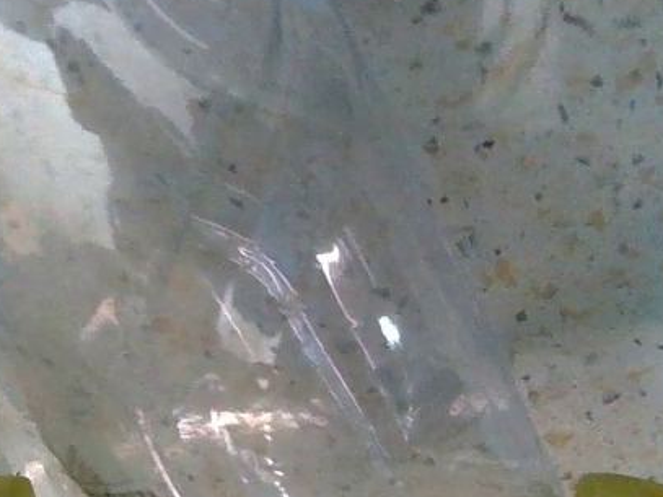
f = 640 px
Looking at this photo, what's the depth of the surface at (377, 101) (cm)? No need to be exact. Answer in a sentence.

The depth of the surface at (377, 101) is 10cm.

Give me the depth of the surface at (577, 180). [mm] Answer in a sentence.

The z-distance from the camera to the surface at (577, 180) is 101mm.

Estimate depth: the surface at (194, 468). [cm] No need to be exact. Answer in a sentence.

From the viewpoint of this photo, the surface at (194, 468) is 12cm away.

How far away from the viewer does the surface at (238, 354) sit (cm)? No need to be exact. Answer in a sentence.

In camera coordinates, the surface at (238, 354) has a depth of 12cm.

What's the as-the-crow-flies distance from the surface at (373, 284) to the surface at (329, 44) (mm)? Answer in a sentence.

The direct distance between the surface at (373, 284) and the surface at (329, 44) works out to 40mm.

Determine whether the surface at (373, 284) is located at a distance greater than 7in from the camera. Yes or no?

No

